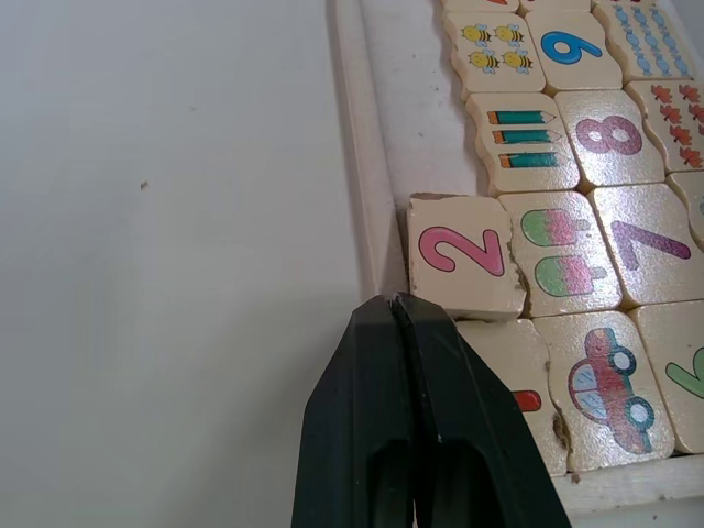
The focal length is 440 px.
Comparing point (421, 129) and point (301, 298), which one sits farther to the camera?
point (421, 129)

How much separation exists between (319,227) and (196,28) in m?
0.08

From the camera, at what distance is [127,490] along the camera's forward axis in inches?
3.59

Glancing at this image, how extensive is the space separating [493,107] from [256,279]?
0.09 metres

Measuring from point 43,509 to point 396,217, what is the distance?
0.10 m

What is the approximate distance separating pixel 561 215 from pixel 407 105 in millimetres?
57

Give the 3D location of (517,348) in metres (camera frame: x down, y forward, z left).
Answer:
(0.020, 0.105, -0.040)

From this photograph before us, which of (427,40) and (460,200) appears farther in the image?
(427,40)

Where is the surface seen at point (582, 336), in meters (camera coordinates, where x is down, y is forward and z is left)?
(0.018, 0.107, -0.057)

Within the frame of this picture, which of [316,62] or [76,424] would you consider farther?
[316,62]

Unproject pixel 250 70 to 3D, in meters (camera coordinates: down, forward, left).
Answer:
(-0.061, 0.136, 0.032)

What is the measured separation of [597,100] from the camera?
138 mm

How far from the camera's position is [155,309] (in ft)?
0.35

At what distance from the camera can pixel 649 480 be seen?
0.10 m

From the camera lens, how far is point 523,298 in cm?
11.0

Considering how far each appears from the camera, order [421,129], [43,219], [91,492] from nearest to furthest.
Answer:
[91,492], [43,219], [421,129]

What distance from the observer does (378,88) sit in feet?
0.45

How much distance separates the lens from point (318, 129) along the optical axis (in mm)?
130

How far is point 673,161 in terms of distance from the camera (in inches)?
5.19

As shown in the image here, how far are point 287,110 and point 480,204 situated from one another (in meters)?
0.06

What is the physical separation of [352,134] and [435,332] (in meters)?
0.07

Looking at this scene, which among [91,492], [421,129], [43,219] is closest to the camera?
[91,492]

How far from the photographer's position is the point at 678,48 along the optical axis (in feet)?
0.50
